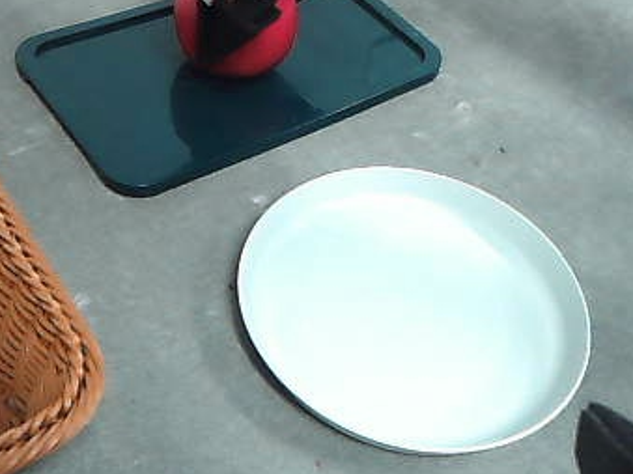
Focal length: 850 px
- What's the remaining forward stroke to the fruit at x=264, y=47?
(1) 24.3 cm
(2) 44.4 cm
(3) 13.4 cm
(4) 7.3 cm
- (2) 44.4 cm
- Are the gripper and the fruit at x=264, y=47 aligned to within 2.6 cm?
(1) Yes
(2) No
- (1) Yes
